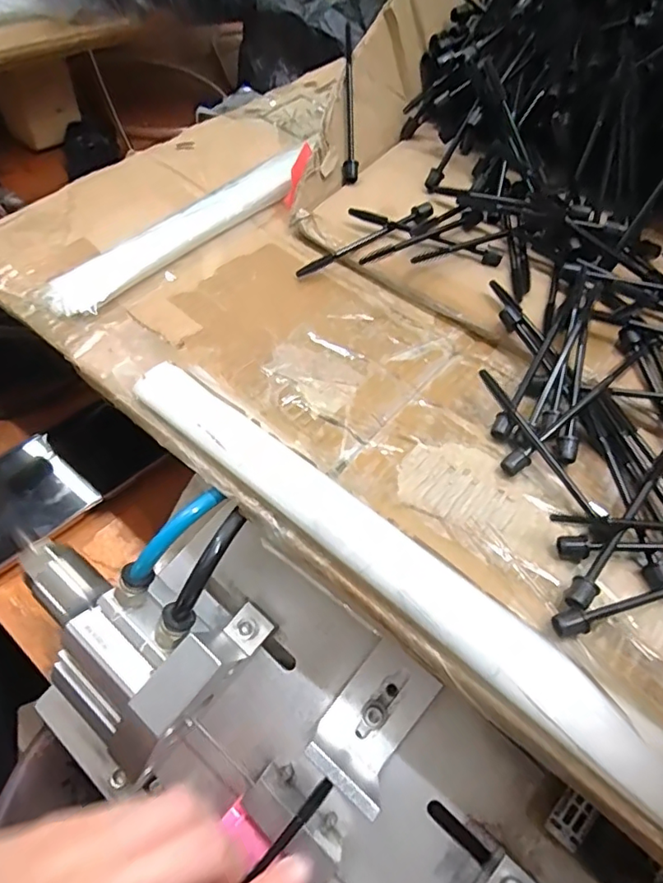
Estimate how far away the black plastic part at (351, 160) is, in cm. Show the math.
Opposite edges: (350, 24), (350, 185)
Actual size ≈ 11.1 cm
Size in pixels = 185 − 24 = 161 px
Focal length ≈ 530 px
Depth = focal length × actual size / size in pixels = 530 × 11.1 / 161 = 36.5 cm
